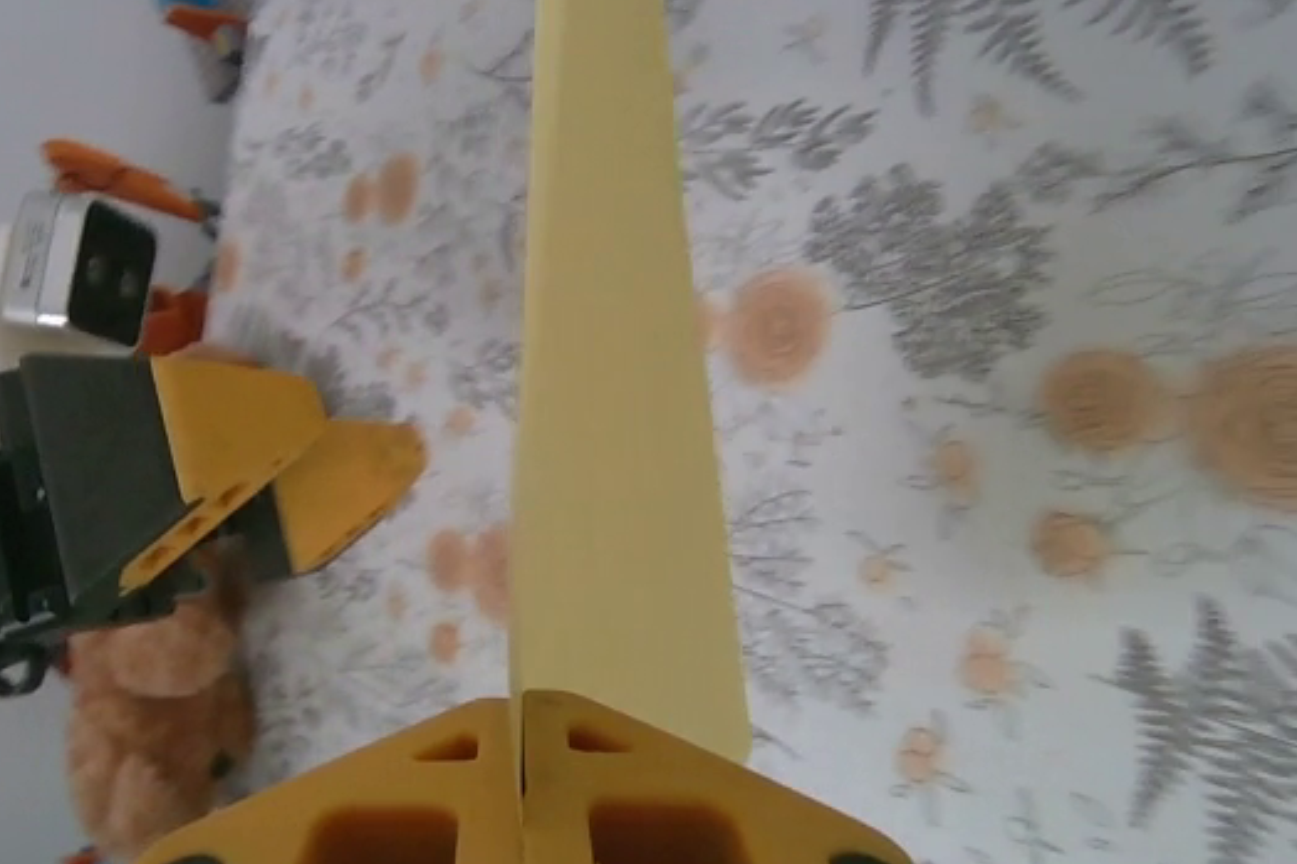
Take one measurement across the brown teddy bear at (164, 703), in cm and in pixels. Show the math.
Physical size: about 10.0 cm
Edge pixels: (72, 712), (247, 696)
Size in pixels = sqrt((247 - 72)^2 + (712 - 696)^2) = 176 px
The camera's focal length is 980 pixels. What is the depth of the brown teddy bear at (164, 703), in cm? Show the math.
Depth = focal length * physical size / size in pixels = 980 * 10.0 / 176 = 55.7 cm
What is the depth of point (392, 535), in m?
0.509
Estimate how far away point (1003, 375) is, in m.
0.279
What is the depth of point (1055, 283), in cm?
27.0
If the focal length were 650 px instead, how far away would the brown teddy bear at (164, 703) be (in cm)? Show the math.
Depth = focal length * physical size / size in pixels = 650 * 10.0 / 176 = 36.9 cm
